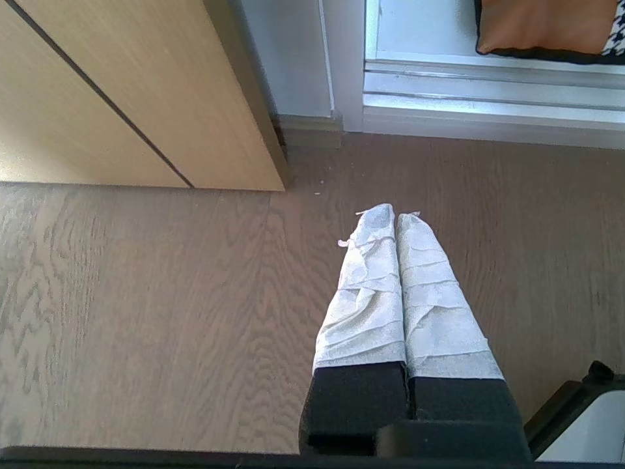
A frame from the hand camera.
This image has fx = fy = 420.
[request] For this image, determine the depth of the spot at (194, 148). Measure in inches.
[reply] approximately 23.1 inches
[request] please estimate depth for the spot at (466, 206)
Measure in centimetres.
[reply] approximately 70.9 centimetres
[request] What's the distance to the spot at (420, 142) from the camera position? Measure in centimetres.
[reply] approximately 75.0 centimetres
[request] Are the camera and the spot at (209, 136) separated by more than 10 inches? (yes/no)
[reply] yes
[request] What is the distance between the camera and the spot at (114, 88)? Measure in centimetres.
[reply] approximately 46.5 centimetres
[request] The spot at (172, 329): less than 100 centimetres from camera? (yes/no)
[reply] yes
